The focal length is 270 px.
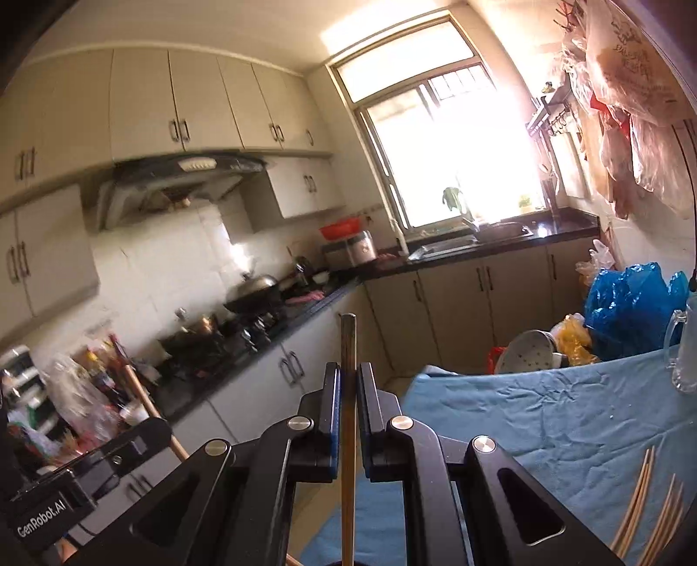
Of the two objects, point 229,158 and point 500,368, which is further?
point 229,158

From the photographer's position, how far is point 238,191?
1604 mm

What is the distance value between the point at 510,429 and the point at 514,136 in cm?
189.3

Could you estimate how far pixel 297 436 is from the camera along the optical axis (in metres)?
0.079

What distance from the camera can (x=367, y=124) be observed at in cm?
181.8

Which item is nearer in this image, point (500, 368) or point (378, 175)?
point (500, 368)

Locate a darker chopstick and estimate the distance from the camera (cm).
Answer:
(348, 348), 13.0 cm

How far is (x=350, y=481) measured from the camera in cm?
11.2

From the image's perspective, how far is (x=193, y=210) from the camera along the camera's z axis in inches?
52.03

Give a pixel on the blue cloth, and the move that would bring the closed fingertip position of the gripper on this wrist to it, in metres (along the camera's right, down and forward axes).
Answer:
[544, 418], offset (0.334, 0.160, 0.191)

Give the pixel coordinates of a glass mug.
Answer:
(684,352)

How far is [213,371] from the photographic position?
34.99 inches

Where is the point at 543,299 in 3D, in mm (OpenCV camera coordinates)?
(1052, -7, 1120)

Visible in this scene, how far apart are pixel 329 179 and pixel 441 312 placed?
4.388 ft

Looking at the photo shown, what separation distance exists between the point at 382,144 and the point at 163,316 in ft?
6.383

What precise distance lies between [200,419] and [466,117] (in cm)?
230.7

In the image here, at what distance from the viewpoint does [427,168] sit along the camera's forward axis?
5.837ft

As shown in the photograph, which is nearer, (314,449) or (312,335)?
(314,449)

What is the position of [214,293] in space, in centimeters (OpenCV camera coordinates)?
(-73.7, -4.3, 140.3)

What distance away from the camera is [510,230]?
123.3 cm
